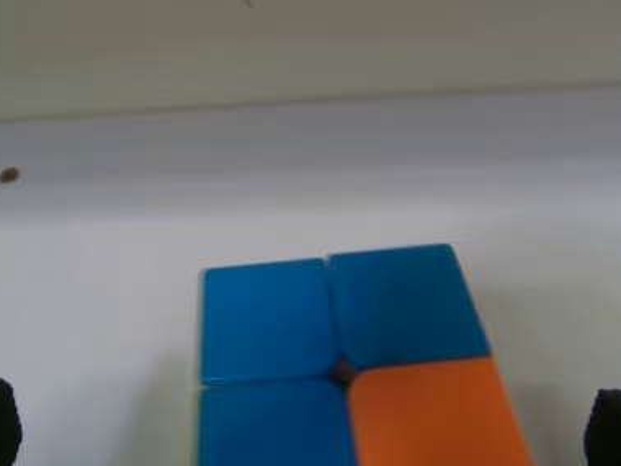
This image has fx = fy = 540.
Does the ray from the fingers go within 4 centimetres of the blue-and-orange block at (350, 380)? Yes
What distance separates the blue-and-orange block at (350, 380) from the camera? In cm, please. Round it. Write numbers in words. Nine centimetres
